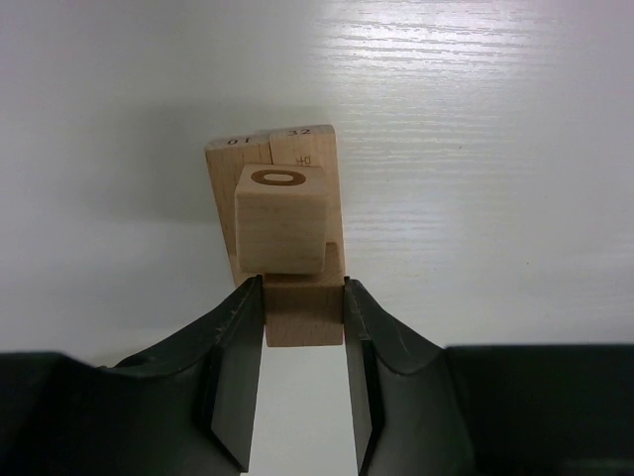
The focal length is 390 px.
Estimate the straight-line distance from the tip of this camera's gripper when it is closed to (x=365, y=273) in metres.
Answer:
0.048

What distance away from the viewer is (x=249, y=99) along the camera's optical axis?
0.147 meters

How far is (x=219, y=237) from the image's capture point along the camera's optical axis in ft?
0.570

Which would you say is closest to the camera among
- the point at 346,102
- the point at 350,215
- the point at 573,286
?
the point at 346,102

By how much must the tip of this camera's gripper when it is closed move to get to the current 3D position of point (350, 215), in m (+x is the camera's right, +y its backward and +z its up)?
(0.020, -0.024, 0.029)

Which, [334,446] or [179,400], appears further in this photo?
[334,446]

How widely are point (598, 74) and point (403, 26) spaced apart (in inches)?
3.24

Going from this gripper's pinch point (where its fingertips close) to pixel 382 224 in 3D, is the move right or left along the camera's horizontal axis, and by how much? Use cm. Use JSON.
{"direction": "right", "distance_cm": 3.5}

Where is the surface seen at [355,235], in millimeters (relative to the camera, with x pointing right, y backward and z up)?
(16, -178, 1)

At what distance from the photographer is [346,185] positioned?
16.7cm

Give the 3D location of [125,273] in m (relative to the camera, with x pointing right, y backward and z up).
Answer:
(-0.090, -0.178, -0.016)

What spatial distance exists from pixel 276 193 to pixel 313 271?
30 mm

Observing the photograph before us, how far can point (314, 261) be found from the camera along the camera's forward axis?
0.130 m

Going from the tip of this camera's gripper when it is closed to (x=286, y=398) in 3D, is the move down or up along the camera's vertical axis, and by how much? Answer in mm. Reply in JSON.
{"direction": "down", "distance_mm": 74}

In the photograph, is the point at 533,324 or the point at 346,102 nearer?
the point at 346,102

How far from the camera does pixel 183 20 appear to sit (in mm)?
134

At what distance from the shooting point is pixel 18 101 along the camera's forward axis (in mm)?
141

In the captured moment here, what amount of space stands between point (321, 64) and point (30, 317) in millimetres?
179

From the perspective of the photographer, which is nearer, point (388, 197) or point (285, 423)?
point (388, 197)

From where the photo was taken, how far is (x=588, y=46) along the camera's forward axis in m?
0.147

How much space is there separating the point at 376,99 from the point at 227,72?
5.7 cm

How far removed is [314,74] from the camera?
14.5 centimetres

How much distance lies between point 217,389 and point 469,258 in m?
0.146

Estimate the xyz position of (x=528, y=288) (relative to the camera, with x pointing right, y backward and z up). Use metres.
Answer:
(0.108, -0.200, -0.026)

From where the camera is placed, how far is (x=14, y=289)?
0.584ft

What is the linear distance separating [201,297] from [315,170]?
90 millimetres

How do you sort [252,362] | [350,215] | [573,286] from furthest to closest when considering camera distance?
[573,286]
[350,215]
[252,362]
